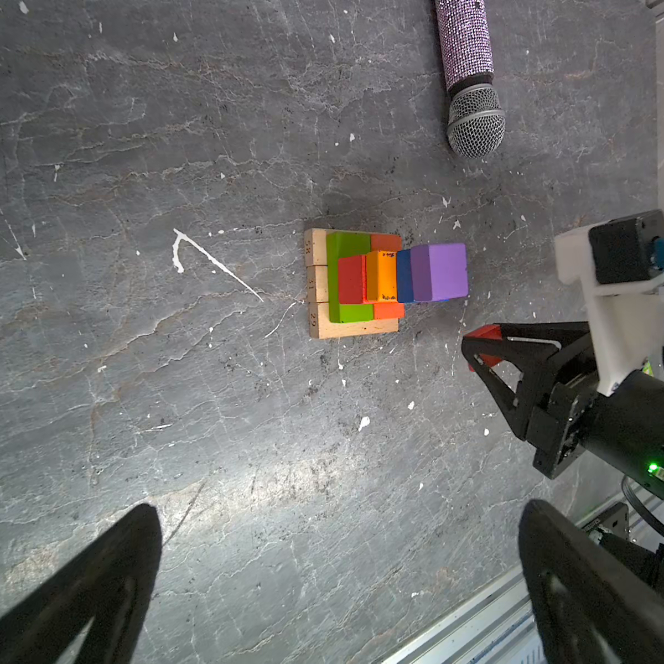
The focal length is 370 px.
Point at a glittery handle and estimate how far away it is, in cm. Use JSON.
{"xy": [462, 49], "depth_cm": 31.9}
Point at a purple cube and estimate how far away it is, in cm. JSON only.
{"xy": [440, 261], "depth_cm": 20.9}
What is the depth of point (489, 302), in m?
0.39
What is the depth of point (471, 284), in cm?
37.6
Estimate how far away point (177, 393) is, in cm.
23.2
